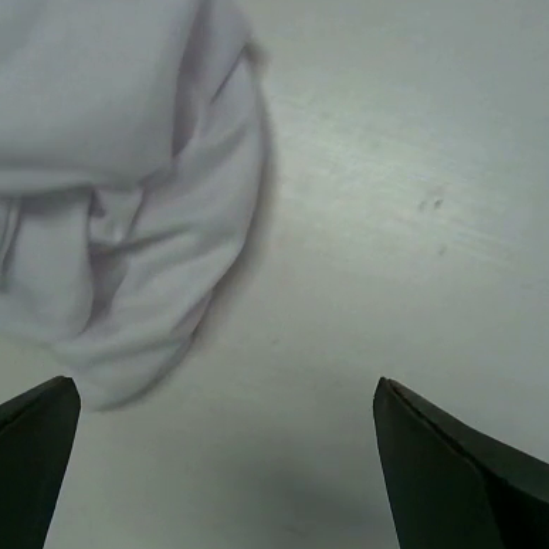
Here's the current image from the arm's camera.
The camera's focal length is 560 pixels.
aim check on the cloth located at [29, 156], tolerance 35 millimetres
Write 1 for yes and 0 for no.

0

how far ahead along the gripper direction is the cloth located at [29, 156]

About 10.8 centimetres, forward only.

